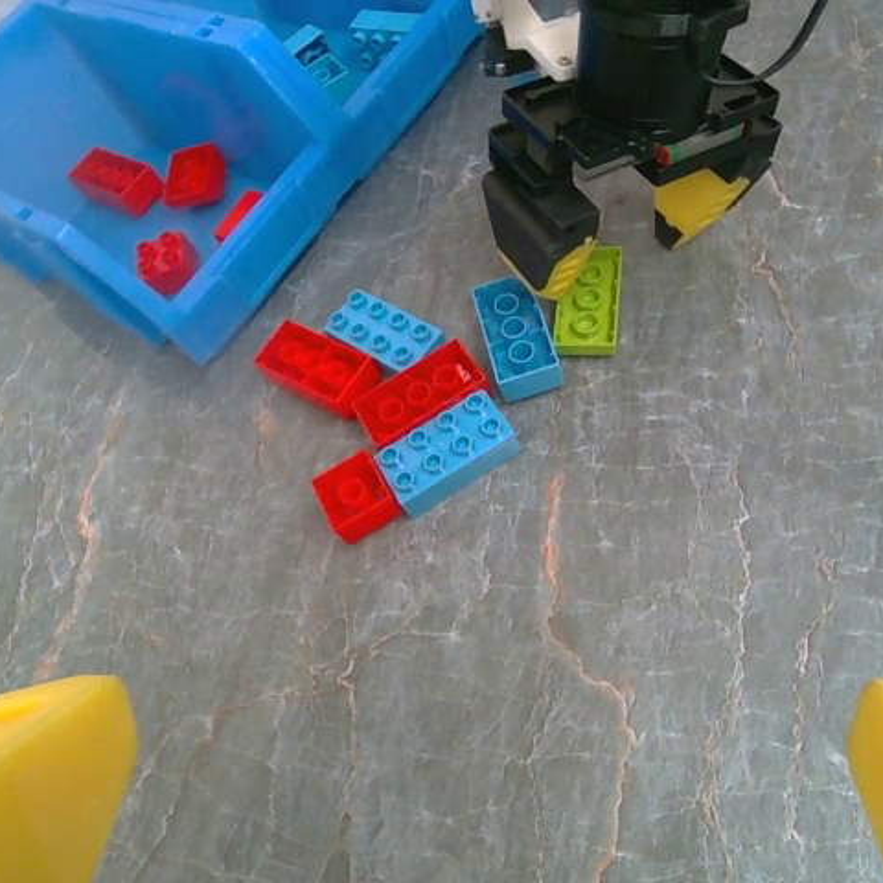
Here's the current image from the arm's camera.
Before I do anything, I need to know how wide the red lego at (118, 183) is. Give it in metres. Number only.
0.038
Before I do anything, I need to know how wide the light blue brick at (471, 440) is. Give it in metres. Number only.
0.036
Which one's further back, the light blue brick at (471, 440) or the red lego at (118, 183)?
red lego
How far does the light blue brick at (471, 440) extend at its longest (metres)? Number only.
0.062
